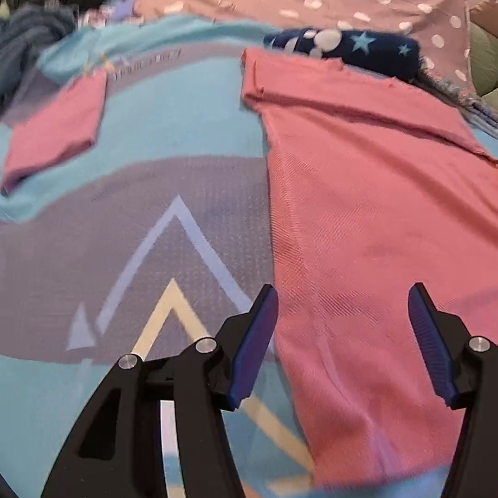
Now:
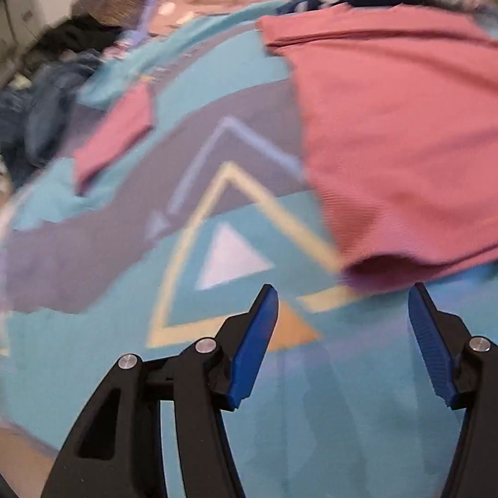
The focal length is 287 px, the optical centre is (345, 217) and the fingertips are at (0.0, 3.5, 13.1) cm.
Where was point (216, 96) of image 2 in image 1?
[174, 150]
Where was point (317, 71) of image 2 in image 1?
[297, 161]
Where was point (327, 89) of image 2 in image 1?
[305, 195]
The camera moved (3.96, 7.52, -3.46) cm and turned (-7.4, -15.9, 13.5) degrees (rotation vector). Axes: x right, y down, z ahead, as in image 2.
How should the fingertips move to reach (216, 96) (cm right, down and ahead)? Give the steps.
In image 1: (174, 150)
Lens distortion: too large to triangulate
Estimated depth ≈ 27.1 cm
Right of the camera ≈ -14.1 cm
Down from the camera ≈ -13.3 cm
Offset = (right, down, depth) - fingertips = (-14.1, -13.3, 27.1) - (0.0, 3.5, 13.1) = (-14.1, -16.8, 14.0) cm
If I closed now, would that point be between the fingertips? no
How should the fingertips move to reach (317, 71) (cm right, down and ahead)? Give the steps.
In image 1: (297, 161)
Lens distortion: too large to triangulate
Estimated depth ≈ 25.4 cm
Right of the camera ≈ -2.7 cm
Down from the camera ≈ -14.3 cm
Offset = (right, down, depth) - fingertips = (-2.7, -14.3, 25.4) - (0.0, 3.5, 13.1) = (-2.7, -17.8, 12.3) cm
If I closed now, would that point be between the fingertips? no
